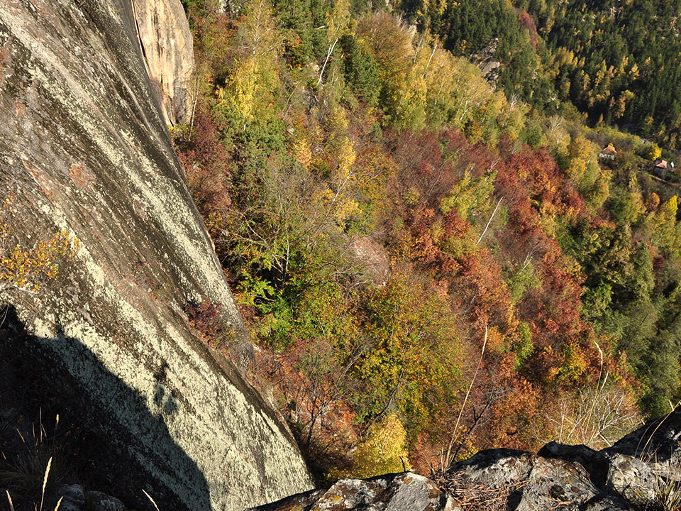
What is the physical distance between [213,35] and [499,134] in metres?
53.9

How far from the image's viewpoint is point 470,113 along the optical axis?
60414 millimetres

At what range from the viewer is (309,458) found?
46.8ft

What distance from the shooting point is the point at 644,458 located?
4651mm

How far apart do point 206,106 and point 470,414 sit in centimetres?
2505

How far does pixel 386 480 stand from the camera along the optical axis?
140 inches

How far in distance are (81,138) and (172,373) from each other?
17.3 ft

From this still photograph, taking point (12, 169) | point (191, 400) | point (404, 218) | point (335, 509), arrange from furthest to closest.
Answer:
point (404, 218)
point (191, 400)
point (12, 169)
point (335, 509)

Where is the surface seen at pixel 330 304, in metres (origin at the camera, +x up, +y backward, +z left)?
(-2.32, -18.75, 0.50)

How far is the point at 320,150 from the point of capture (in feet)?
94.0

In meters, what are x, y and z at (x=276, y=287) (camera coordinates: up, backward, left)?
(-1.53, -18.45, 3.08)

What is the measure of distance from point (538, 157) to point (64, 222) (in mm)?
73652

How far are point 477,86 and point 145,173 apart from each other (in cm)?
6361

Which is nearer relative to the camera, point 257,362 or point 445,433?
point 257,362

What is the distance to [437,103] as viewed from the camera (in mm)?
52398

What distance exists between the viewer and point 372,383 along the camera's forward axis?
1917 cm

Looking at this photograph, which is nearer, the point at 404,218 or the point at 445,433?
the point at 445,433

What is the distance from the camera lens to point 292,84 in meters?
29.4

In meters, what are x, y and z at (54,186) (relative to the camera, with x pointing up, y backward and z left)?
(1.29, -7.02, 5.35)

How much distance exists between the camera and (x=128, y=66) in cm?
1029

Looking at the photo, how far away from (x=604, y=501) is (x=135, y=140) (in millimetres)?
10895

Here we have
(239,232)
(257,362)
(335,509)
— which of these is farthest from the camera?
(239,232)

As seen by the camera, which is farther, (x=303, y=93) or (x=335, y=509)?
(x=303, y=93)
